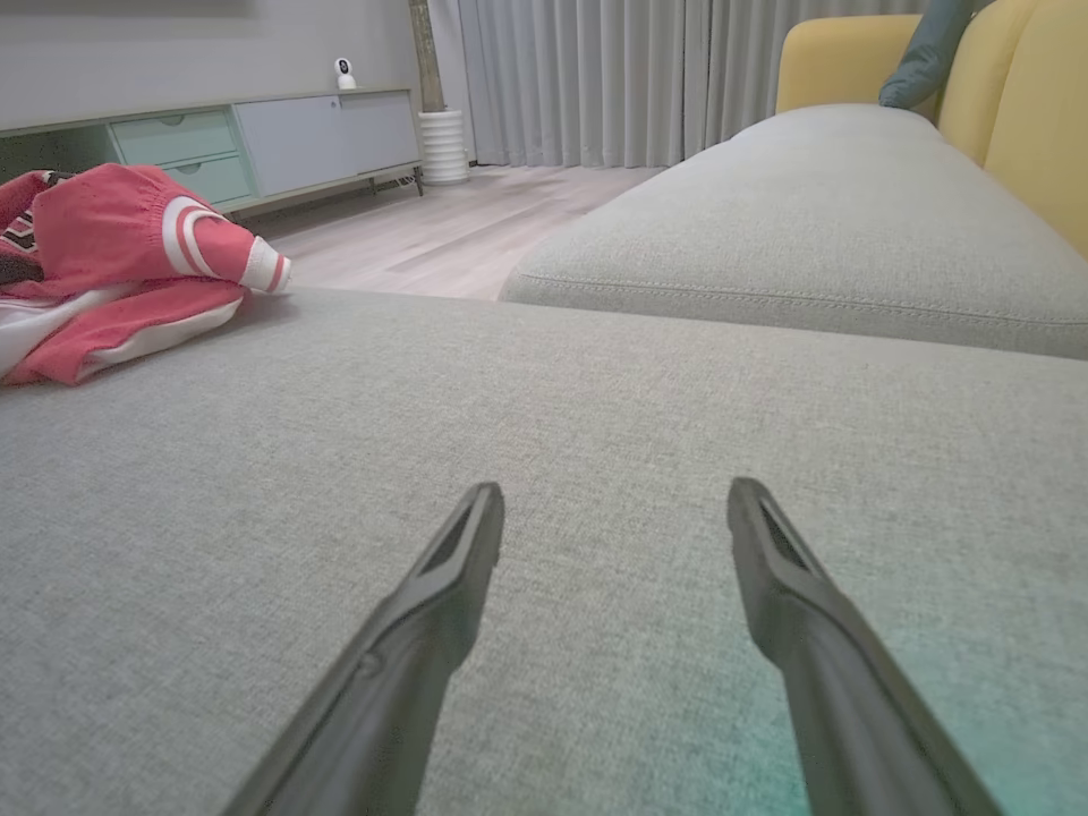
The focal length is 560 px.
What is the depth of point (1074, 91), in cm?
69.9
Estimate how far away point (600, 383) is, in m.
0.226
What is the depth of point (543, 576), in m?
0.136
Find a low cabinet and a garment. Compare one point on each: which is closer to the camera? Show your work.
Low cabinet: at (222, 141), depth ≈ 195.2 cm
Garment: at (98, 272), depth ≈ 28.0 cm
Compare the depths: 28.0 < 195.2
Answer: garment
